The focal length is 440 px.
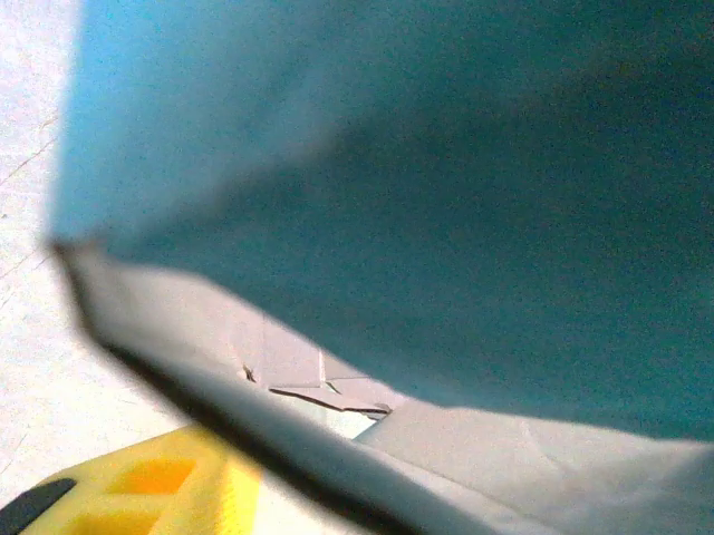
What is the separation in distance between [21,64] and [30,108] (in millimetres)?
20

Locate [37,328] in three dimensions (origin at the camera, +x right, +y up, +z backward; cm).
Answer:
(-10.3, -1.9, -14.2)

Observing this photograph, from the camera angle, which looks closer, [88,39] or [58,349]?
[58,349]

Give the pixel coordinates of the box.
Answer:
(447, 167)

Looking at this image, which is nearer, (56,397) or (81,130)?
(56,397)

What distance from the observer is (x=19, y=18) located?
0.17 metres

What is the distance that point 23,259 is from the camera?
0.15 meters

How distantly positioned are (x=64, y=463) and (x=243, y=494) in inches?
3.52

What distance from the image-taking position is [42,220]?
5.99 inches

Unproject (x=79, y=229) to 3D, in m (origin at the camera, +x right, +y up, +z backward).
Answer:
(-0.096, 0.014, -0.154)

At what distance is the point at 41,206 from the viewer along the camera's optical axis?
0.503 feet

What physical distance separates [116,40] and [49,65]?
0.03m

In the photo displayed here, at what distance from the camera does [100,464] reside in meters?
0.07

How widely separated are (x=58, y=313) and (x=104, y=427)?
0.134ft

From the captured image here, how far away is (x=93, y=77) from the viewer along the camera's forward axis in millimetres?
172

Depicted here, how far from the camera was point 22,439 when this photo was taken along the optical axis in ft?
0.44

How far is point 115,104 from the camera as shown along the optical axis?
17.0 cm
